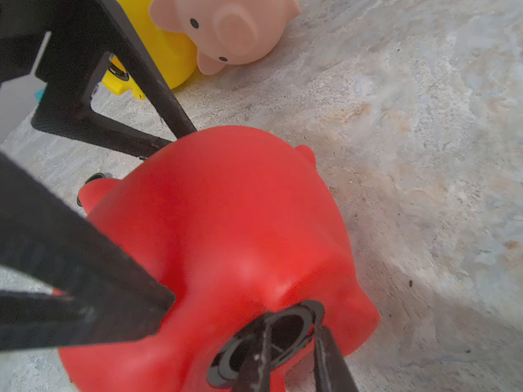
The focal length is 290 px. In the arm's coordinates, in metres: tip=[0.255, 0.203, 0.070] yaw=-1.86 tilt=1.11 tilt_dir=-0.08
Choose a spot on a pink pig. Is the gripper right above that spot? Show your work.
Pink pig: pixel (226, 1)
Going straight down, the gripper lands at: (293, 340)
Error right in the image ≈ -0.050 m
Error up in the image ≈ 0.219 m
Image right, in the arm's axes = (cos(yaw), sin(yaw)) = (cos(-1.86), sin(-1.86)) = (-0.285, -0.958)
Image up, in the arm's axes = (-sin(yaw), cos(yaw)) = (0.958, -0.285)
Move = error right × image right + error up × image up = -0.050 × (-0.285, -0.958) + 0.219 × (0.958, -0.285) = (0.224, -0.015) m
Goal = tip + move = (0.255, 0.203) + (0.224, -0.015) = (0.479, 0.188) m
Length of the move = √(0.224² + (-0.015)²) = 0.225 m
Lined up (within 0.02 m)? 0.225 ≥ 0.02, so no
